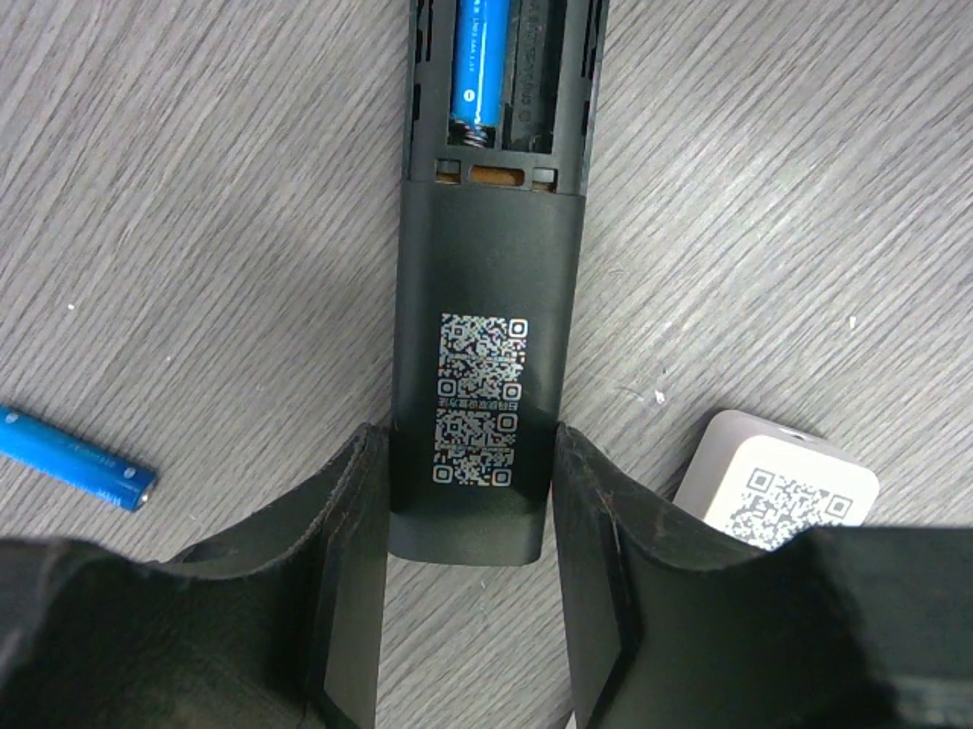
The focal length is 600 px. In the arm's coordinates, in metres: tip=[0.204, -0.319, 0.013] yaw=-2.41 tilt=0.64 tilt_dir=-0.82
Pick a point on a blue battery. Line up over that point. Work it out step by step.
Blue battery: pixel (52, 451)
Going straight down, the gripper lands at: (474, 440)
Offset right in the image: about -0.103 m
Offset up in the image: about -0.001 m
Image right, in the arm's axes = (cos(yaw), sin(yaw)) = (cos(-2.41), sin(-2.41)) = (-0.744, -0.668)
Image up, in the arm's axes = (-sin(yaw), cos(yaw)) = (0.668, -0.744)
Move = offset right * image right + offset up * image up = -0.103 * (-0.744, -0.668) + (-0.001) * (0.668, -0.744) = (0.076, 0.070) m
New position = tip + move = (0.204, -0.319) + (0.076, 0.070) = (0.280, -0.249) m
Length of the move = sqrt(0.076^2 + 0.070^2) = 0.103 m
Lined up already (within 0.02 m)? 0.103 >= 0.02, so no
